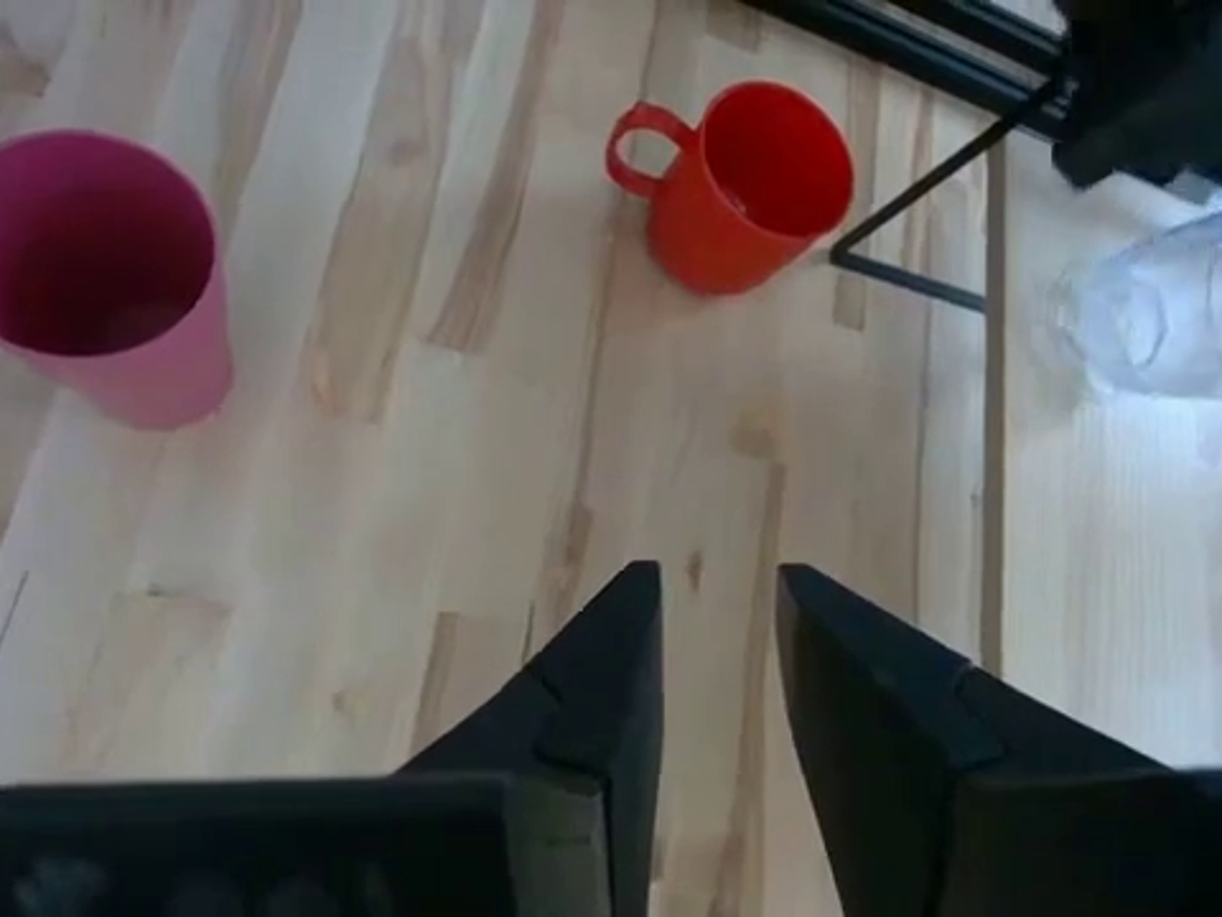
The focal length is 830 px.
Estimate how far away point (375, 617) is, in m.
0.383
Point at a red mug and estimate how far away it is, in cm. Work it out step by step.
Pixel: (711, 245)
Edge pixels: (650, 219), (830, 123)
Size in the image = sqrt((830 - 650)^2 + (219 - 123)^2) = 204 px
Real size ≈ 10.5 cm
Distance from the camera = focal length * real size / size in the image = 830 * 10.5 / 204 = 42.7 cm
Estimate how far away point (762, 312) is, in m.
0.495
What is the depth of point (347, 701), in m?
0.372
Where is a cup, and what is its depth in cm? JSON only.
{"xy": [72, 238], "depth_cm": 30.1}
